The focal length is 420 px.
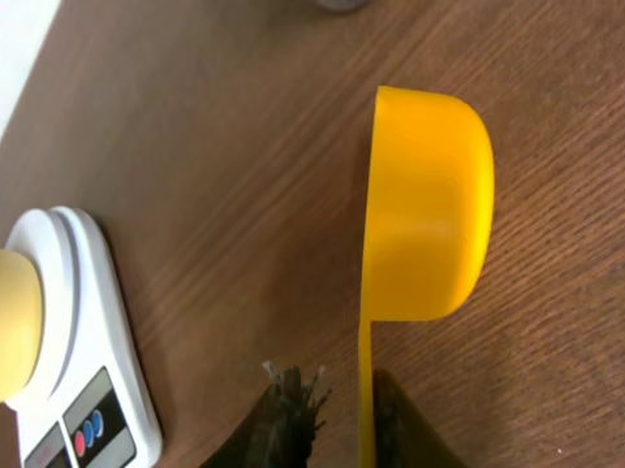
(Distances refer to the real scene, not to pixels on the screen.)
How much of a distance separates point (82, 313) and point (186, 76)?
0.542 ft

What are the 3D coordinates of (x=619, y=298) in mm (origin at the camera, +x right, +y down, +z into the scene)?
(84, 18, 109)

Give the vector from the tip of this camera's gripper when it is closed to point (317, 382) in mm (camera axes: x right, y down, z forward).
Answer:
(-4, 27, 80)

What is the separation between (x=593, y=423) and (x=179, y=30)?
1.022 feet

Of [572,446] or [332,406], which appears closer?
[572,446]

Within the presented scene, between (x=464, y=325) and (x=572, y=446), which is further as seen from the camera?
(x=464, y=325)

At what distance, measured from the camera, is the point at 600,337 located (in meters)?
0.111

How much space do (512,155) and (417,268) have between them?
0.194 feet

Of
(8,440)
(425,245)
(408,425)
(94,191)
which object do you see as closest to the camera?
(408,425)

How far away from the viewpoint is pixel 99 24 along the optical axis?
390 mm

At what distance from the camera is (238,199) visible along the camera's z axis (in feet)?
0.734

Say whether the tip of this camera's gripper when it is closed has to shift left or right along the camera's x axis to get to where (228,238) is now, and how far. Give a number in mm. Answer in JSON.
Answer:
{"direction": "left", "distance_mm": 49}

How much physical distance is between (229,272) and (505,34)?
0.531 feet

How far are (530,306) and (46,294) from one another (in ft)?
0.933

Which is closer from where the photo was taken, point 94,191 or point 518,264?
point 518,264

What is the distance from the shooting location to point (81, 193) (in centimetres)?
36.7

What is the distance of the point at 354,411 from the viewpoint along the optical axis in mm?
161

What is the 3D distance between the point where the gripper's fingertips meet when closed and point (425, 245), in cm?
4.0

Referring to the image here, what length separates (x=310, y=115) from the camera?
7.74 inches

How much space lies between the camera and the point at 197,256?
242mm

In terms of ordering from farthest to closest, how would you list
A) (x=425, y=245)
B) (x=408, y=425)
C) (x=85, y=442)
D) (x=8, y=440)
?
(x=8, y=440), (x=85, y=442), (x=425, y=245), (x=408, y=425)

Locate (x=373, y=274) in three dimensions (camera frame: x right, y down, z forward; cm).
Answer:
(1.5, 1.0, 10.3)

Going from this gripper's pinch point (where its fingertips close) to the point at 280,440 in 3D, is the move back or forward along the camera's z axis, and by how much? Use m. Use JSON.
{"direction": "back", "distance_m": 0.026}

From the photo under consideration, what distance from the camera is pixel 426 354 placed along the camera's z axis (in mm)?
144

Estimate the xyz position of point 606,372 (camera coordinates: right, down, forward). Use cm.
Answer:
(8.0, 3.8, 10.9)

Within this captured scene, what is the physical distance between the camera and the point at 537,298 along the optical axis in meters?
0.123

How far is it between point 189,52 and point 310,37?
111mm
